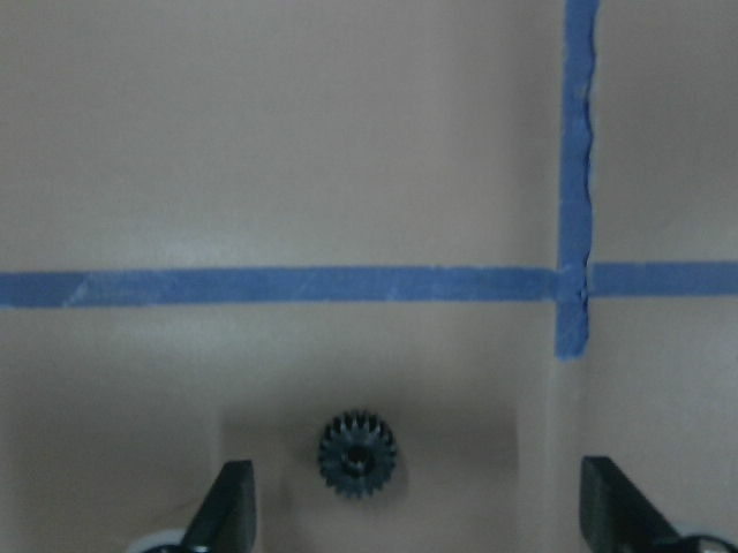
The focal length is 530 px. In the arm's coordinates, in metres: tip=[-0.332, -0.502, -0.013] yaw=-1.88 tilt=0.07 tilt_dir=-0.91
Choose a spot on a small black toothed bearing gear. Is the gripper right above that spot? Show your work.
Small black toothed bearing gear: at (358, 455)
Spot straight below the gripper: (413, 470)
Gap right in the image ≈ -0.016 m
Gap up in the image ≈ 0.008 m
Image right, in the arm's axes = (cos(yaw), sin(yaw)) = (cos(-1.88), sin(-1.88)) = (-0.304, -0.953)
Image up, in the arm's axes = (-sin(yaw), cos(yaw)) = (0.953, -0.304)
Move = gap right · image right + gap up · image up = -0.016 · (-0.304, -0.953) + 0.008 · (0.953, -0.304) = (0.012, 0.013) m
New position = tip + move = (-0.332, -0.502) + (0.012, 0.013) = (-0.320, -0.489) m
Distance to move = √(0.012² + 0.013²) = 0.018 m
Lined up (within 0.02 m)? 0.018 < 0.02, so yes
